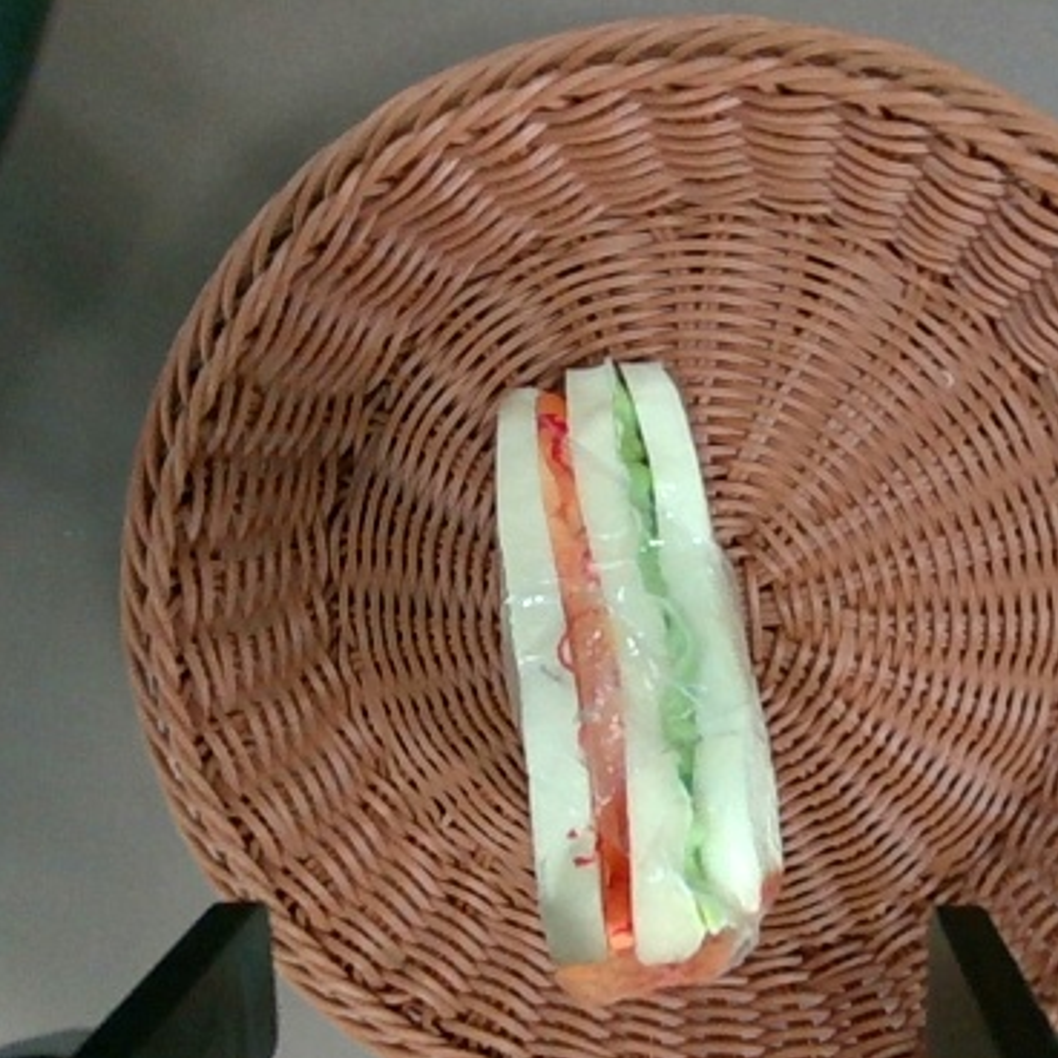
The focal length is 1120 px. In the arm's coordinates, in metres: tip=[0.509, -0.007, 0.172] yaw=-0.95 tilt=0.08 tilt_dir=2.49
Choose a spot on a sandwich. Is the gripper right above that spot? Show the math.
Sandwich: pixel (625, 694)
Going straight down, the gripper lands at: (651, 768)
Error right in the picture ≈ -0.007 m
Error up in the picture ≈ 0.011 m
Picture right, in the arm's axes = (cos(yaw), sin(yaw)) = (cos(-0.95), sin(-0.95)) = (0.582, -0.813)
Picture up, in the arm's axes = (-sin(yaw), cos(yaw)) = (0.813, 0.582)
Move = error right × picture right + error up × picture up = -0.007 × (0.582, -0.813) + 0.011 × (0.813, 0.582) = (0.005, 0.012) m
Target = tip + move = (0.509, -0.007) + (0.005, 0.012) = (0.514, 0.005) m
Length of the move = √(0.005² + 0.012²) = 0.013 m
Lined up (within 0.02 m)? 0.013 < 0.02, so yes
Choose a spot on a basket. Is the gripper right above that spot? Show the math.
Basket: pixel (1001, 435)
Going straight down, the gripper lands at: (651, 768)
Error right in the picture ≈ 0.085 m
Error up in the picture ≈ 0.059 m
Picture right, in the arm's axes = (cos(yaw), sin(yaw)) = (cos(-0.95), sin(-0.95)) = (0.582, -0.813)
Picture up, in the arm's axes = (-sin(yaw), cos(yaw)) = (0.813, 0.582)
Move = error right × picture right + error up × picture up = 0.085 × (0.582, -0.813) + 0.059 × (0.813, 0.582) = (0.097, -0.035) m
Target = tip + move = (0.509, -0.007) + (0.097, -0.035) = (0.606, -0.042) m
Length of the move = √(0.097² + (-0.035)²) = 0.103 m
Lined up (within 0.02 m)? 0.103 ≥ 0.02, so no
